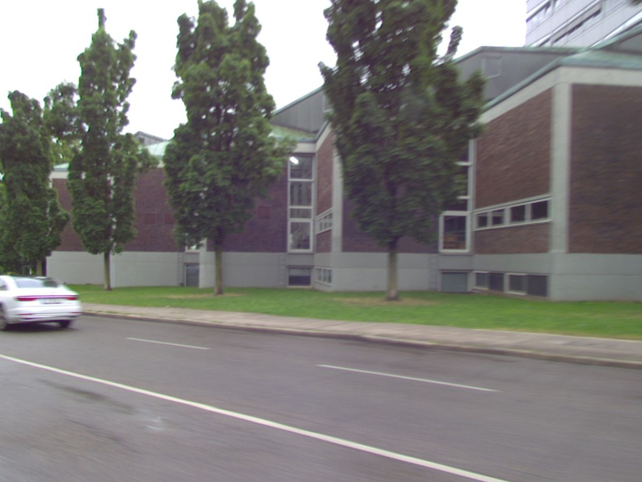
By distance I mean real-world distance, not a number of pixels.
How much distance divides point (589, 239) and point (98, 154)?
1016 inches

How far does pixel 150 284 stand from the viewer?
38490 millimetres

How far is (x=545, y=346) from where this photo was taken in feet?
35.2

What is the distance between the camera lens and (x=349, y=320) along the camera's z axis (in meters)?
16.0

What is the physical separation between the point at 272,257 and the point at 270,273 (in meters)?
1.00

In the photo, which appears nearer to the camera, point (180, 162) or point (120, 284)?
point (180, 162)

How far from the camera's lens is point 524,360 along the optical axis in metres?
9.99

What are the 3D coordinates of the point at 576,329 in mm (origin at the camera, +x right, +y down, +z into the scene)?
(5869, 2004, 12626)

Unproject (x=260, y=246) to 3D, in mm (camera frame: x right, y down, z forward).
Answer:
(-3802, 306, 32698)

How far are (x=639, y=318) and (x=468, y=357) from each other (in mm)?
7756

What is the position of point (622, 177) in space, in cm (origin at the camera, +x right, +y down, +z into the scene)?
(1106, -224, 2053)

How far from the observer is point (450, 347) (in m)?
11.0

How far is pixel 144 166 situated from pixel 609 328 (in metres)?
28.1

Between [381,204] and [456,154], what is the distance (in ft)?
10.3

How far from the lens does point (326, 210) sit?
28.7 m

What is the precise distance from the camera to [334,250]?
85.9 ft

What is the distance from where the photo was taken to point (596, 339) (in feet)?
37.5

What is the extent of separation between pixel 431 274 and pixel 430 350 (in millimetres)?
16104

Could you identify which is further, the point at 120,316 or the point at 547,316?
the point at 120,316

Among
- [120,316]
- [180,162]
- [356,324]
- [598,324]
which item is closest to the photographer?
[598,324]

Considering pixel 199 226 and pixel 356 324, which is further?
pixel 199 226

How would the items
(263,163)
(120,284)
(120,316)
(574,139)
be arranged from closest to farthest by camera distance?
(120,316) < (574,139) < (263,163) < (120,284)

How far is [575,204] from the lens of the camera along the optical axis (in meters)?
20.3
